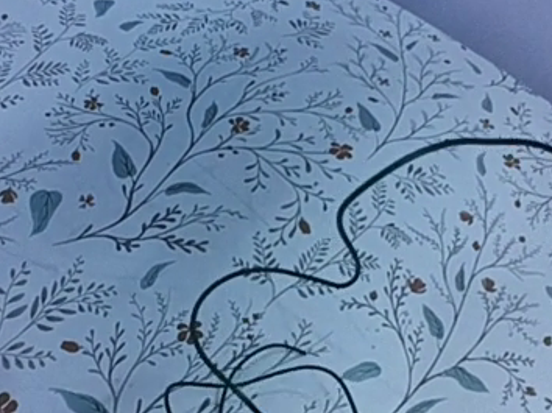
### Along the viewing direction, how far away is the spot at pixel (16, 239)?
27.6cm

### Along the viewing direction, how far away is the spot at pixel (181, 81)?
38.9cm

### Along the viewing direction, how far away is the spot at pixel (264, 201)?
33.6cm

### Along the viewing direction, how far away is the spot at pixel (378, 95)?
43.8cm

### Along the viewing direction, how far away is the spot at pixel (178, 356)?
26.0cm

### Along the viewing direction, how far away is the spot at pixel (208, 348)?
26.7cm

